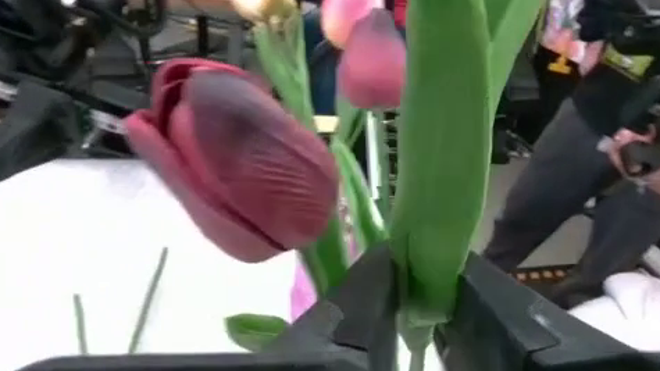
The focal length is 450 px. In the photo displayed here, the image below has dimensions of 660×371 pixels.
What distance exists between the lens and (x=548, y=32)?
240.5 centimetres

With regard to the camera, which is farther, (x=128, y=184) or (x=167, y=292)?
(x=128, y=184)

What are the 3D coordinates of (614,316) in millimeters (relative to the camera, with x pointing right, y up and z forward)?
(434, -200, 641)

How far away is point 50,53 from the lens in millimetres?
306

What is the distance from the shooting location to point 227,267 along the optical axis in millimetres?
509

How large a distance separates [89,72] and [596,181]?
3.643 ft

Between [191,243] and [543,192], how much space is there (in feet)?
3.217

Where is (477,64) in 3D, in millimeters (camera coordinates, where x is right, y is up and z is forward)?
(25, 20, 73)

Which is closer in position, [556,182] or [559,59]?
[556,182]

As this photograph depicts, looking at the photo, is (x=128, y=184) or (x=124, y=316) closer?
(x=124, y=316)

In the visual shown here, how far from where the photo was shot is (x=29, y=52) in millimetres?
305

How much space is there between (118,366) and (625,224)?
128.0cm

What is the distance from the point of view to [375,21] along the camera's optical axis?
0.621 feet

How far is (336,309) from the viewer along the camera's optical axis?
0.232ft

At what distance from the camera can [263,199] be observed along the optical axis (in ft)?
0.275

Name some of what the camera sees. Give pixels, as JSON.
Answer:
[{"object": "dark maroon tulip", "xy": [241, 160]}]

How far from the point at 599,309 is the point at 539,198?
58.5 cm

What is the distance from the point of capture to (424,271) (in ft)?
0.292
